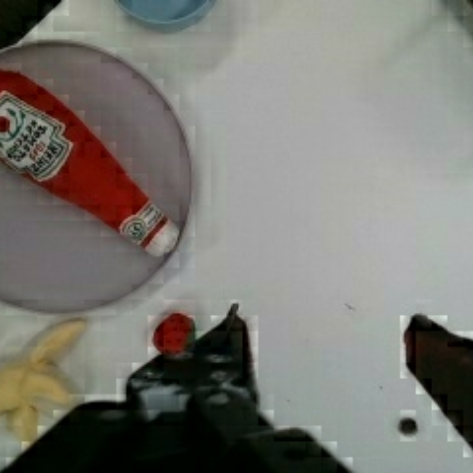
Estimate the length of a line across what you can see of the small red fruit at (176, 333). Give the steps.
Physical size ≈ 3.7 cm
Edges: (154, 333), (194, 333)
Size in pixels = 194 - 154 = 40 px
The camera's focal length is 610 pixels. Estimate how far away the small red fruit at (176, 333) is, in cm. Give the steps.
Distance = focal length * physical size / size in pixels = 610 * 3.7 / 40 = 56.4 cm
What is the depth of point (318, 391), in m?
0.589
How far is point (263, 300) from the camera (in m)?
0.590
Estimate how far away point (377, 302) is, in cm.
59.0
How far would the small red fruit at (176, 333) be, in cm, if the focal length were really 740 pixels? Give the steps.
Distance = focal length * physical size / size in pixels = 740 * 3.7 / 40 = 68.5 cm
